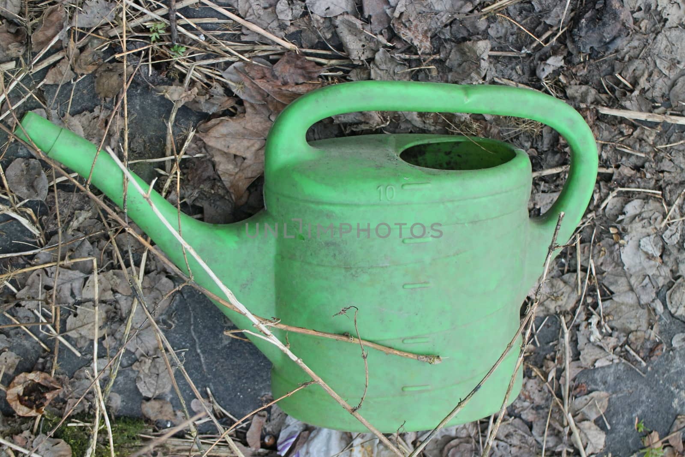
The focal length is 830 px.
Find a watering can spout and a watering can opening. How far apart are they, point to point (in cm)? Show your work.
Watering can spout: pixel (194, 231), depth ≈ 80.4 cm
Watering can opening: pixel (458, 154), depth ≈ 90.9 cm
Gap in the image plane ≈ 28.4 cm
Depth gap = 90.9 − 80.4 = 10.5 cm
Straight-line distance = √(gap in the image plane² + depth gap²) = √(28.4² + 10.5²) = 30.3 cm
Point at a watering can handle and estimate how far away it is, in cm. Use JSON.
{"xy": [448, 100], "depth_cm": 78.7}
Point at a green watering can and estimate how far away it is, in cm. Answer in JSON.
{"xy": [379, 245], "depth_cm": 77.2}
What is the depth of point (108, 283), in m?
0.949
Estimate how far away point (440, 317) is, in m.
0.800
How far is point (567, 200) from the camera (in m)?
0.866
